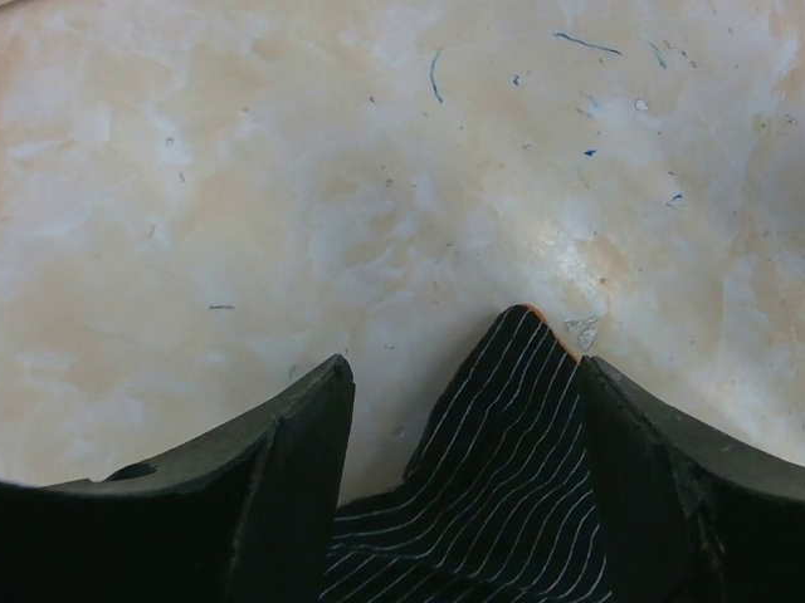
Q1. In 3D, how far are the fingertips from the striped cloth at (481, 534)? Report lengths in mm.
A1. 58 mm in a straight line.

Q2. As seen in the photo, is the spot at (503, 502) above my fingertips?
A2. No.

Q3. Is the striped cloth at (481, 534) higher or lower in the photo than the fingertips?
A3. The striped cloth at (481, 534) is lower in the photo.

